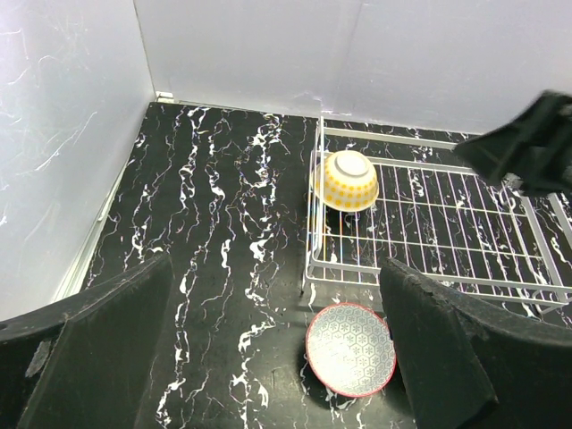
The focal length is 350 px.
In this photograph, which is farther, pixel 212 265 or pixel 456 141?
pixel 456 141

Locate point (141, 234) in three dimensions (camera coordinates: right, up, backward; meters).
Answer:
(-0.226, -0.029, -0.572)

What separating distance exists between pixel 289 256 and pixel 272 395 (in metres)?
0.210

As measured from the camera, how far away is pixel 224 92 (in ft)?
2.512

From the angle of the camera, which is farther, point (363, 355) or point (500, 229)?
point (500, 229)

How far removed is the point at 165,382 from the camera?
45.3cm

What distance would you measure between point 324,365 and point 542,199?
23.20 inches

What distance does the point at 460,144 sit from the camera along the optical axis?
40.6 cm

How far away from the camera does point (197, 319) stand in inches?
19.78

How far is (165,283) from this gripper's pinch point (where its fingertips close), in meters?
0.046

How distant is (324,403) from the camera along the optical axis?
45.7 cm

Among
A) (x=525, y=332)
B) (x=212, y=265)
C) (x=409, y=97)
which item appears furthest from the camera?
(x=409, y=97)

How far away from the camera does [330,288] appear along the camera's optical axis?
551mm

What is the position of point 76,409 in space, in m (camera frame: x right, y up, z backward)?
(-0.047, -0.045, -0.080)

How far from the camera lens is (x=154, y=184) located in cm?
63.1

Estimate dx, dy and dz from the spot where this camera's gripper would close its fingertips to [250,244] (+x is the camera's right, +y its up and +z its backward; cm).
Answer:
(-4.6, -2.6, -43.2)

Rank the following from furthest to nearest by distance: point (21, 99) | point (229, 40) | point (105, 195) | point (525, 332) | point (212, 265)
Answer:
point (229, 40)
point (105, 195)
point (212, 265)
point (21, 99)
point (525, 332)

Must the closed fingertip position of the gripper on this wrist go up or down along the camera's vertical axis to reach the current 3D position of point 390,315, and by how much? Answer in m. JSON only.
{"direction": "down", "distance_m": 0.019}

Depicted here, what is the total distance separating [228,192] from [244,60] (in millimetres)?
282

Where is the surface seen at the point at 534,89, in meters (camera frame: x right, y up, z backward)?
(0.530, 0.265, -0.719)

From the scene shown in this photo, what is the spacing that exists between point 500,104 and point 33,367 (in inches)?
35.55

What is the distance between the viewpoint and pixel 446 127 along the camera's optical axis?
0.803 meters

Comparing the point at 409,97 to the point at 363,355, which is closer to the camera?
the point at 363,355

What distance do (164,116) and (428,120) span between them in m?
0.582

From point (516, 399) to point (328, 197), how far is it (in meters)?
0.521

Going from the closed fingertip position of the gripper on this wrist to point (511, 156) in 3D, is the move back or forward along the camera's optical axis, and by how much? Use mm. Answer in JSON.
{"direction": "forward", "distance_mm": 197}

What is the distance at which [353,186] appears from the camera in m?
0.559
